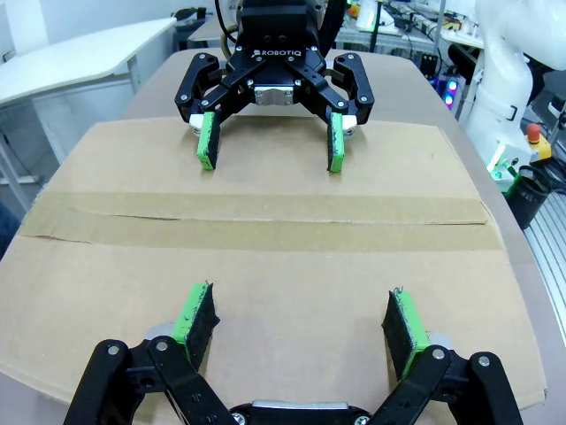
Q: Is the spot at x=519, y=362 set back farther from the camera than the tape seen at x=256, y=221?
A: Nope
